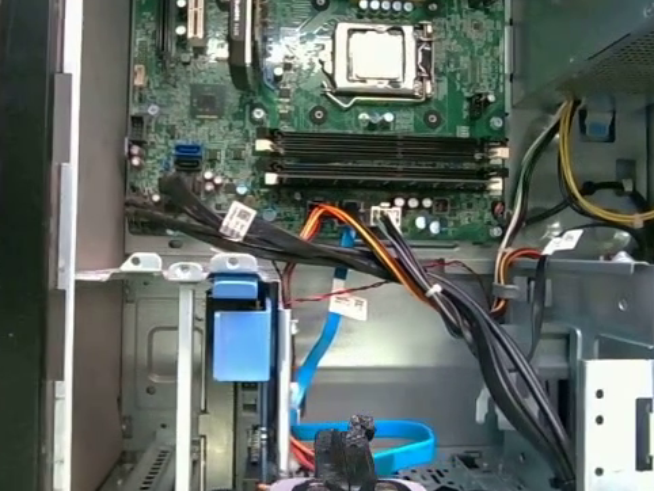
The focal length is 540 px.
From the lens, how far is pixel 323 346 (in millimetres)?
298

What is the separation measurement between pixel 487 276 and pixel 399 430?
0.159m

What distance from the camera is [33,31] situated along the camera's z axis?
0.178m

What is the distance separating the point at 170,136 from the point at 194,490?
0.213 metres

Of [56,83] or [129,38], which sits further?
[129,38]

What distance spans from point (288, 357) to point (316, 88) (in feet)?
0.645

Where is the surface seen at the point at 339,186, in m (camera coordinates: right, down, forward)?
(0.008, -0.037, 0.335)

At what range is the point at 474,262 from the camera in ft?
1.190

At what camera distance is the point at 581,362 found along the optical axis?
0.211 m

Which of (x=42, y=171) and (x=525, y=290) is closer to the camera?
(x=42, y=171)

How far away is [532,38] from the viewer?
345 millimetres

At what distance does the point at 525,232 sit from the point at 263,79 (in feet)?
0.656

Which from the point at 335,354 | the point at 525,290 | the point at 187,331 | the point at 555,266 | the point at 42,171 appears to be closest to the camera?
the point at 42,171

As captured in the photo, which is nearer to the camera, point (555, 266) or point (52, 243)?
point (52, 243)

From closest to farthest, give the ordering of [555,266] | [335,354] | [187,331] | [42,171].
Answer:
[42,171] → [187,331] → [555,266] → [335,354]

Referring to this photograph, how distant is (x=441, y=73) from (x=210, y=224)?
0.187 metres

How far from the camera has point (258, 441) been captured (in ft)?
0.680

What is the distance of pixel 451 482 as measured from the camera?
335 mm

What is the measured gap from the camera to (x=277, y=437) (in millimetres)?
212

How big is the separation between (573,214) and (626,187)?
0.043 metres

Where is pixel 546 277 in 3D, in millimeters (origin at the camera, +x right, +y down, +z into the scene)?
(122, 18, 303)

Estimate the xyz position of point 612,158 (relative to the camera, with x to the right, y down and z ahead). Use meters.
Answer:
(0.198, -0.061, 0.377)

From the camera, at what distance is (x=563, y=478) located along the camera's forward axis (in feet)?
0.777
